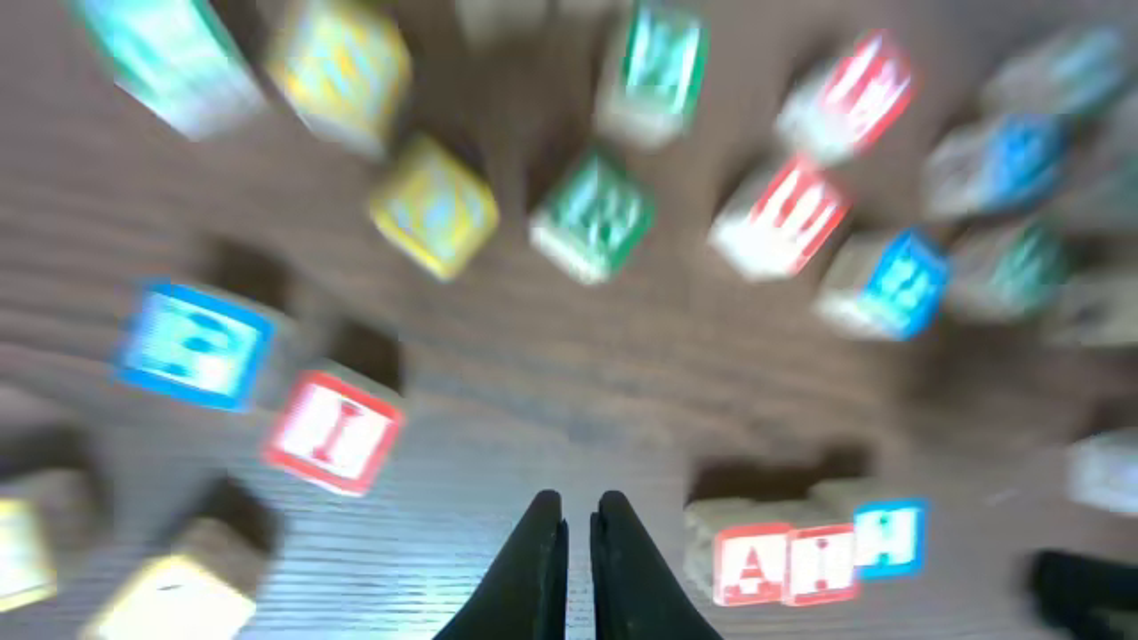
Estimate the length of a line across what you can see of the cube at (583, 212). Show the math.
Real size: about 3.4 cm
Opposite edges: (556, 189), (631, 254)
Apparent size = sqrt((631 - 556)^2 + (254 - 189)^2) = 99 px
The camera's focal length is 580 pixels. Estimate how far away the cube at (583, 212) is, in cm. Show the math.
Depth = focal length * real size / apparent size = 580 * 3.4 / 99 = 19.9 cm
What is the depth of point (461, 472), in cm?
21.6
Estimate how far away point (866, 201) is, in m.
0.260
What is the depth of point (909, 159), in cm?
26.6
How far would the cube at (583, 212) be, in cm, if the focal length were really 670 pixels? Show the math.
Depth = focal length * real size / apparent size = 670 * 3.4 / 99 = 23.0 cm
